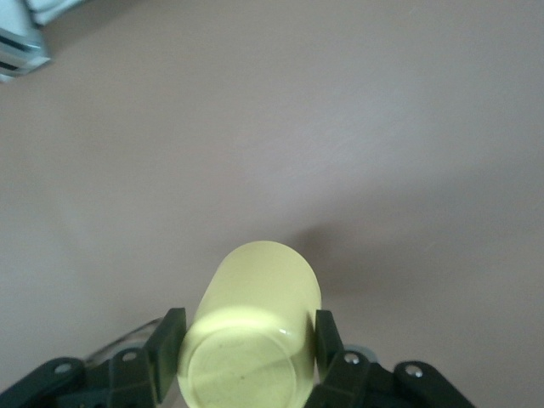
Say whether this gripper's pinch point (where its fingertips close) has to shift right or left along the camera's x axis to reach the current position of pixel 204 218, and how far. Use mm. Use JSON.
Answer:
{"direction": "left", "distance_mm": 72}

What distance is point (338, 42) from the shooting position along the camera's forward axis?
1.140 ft

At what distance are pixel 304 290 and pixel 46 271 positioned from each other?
1.383 ft

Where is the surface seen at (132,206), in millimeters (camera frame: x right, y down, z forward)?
(-176, 1, 407)

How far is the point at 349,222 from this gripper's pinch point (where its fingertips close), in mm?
224

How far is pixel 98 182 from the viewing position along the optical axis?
412 mm

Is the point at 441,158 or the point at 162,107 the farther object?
the point at 162,107

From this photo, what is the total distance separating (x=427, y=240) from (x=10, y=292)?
541mm

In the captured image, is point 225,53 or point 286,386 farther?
point 225,53

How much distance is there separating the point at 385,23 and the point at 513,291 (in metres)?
0.309

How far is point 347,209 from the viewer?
362 mm

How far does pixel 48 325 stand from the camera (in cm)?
44.2

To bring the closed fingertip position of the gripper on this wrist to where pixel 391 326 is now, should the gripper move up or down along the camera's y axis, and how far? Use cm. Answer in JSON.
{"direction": "down", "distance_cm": 7.6}

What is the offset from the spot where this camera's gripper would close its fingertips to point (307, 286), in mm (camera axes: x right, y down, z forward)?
(28, -17, 9)

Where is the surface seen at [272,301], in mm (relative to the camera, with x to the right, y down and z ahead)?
(-1, 41, 140)

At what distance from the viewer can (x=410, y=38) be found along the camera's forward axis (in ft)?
1.097

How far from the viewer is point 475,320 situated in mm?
348

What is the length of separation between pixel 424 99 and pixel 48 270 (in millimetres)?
506

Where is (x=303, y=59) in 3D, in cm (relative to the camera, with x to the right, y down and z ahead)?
(3.1, -15.9, 35.6)

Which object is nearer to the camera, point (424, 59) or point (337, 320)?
point (424, 59)

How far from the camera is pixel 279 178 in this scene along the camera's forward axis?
14.64 inches

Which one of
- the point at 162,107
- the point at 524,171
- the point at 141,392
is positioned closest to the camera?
the point at 141,392

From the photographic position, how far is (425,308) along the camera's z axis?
356 mm

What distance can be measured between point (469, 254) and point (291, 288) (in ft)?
0.887

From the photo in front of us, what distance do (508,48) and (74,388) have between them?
42.1cm

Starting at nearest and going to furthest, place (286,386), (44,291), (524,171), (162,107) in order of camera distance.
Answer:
(286,386)
(524,171)
(162,107)
(44,291)

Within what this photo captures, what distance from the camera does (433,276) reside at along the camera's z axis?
35.2cm
